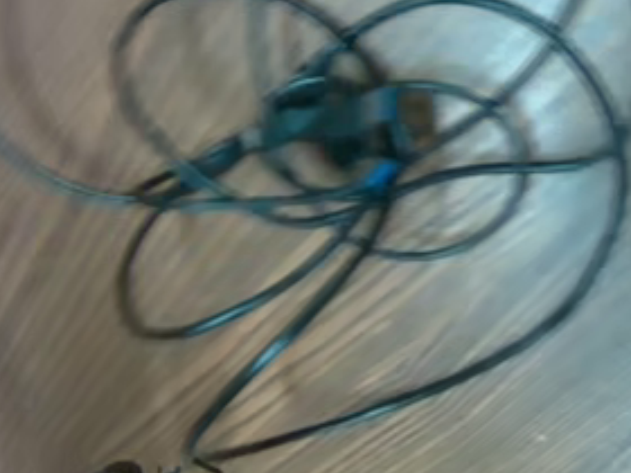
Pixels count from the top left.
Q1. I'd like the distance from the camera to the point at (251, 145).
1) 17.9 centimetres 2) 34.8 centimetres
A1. 2)

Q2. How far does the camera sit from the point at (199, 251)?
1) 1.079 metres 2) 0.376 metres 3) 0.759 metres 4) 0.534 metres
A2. 2)

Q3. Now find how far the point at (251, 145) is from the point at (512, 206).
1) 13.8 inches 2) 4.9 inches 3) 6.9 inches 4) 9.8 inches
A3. 2)

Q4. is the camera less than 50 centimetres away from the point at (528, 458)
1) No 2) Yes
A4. 2)

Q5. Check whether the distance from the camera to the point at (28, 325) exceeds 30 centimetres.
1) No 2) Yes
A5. 2)

